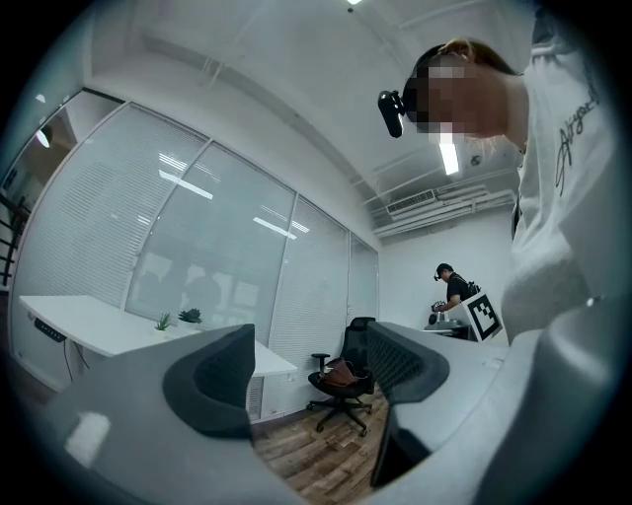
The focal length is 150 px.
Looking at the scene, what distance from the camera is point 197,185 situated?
0.921 metres

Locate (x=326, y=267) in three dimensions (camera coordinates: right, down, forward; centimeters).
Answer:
(12.7, 18.9, 175.1)

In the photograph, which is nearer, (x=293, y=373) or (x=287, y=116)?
(x=293, y=373)

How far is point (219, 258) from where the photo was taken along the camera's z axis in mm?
981

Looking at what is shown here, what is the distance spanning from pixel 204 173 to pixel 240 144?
527mm

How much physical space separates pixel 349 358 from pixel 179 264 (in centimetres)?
178.4

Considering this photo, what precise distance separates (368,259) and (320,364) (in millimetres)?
1855

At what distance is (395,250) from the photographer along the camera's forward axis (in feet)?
9.528

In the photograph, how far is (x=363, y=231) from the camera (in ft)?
8.695

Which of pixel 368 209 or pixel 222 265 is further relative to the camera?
pixel 368 209

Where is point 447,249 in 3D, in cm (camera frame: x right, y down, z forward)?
(241.9, -5.3, 220.3)

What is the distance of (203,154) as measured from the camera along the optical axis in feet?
3.162

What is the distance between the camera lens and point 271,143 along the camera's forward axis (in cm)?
151.5

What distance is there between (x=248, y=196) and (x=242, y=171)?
280 mm

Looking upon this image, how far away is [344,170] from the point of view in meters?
2.510

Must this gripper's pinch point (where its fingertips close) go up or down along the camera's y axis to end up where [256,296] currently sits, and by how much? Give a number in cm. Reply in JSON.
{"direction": "down", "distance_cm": 30.5}

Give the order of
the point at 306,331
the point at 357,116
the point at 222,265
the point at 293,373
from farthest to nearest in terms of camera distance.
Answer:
1. the point at 357,116
2. the point at 306,331
3. the point at 222,265
4. the point at 293,373

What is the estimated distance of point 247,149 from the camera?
4.161ft

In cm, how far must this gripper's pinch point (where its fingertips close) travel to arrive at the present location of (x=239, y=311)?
113.8

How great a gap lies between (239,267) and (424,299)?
279.7cm

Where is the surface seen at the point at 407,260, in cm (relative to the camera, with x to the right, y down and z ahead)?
(179.5, 17.6, 264.9)

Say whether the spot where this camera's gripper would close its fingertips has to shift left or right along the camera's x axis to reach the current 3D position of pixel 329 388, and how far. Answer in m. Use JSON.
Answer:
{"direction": "right", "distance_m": 0.099}

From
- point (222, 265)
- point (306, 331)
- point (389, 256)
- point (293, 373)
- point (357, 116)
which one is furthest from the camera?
point (389, 256)

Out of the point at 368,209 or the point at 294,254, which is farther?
the point at 368,209

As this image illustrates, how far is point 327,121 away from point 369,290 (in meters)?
2.650

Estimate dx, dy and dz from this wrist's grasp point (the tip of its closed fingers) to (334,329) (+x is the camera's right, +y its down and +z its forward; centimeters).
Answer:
(21.1, 86.7, 151.6)

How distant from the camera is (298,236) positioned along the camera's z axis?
1.553 m
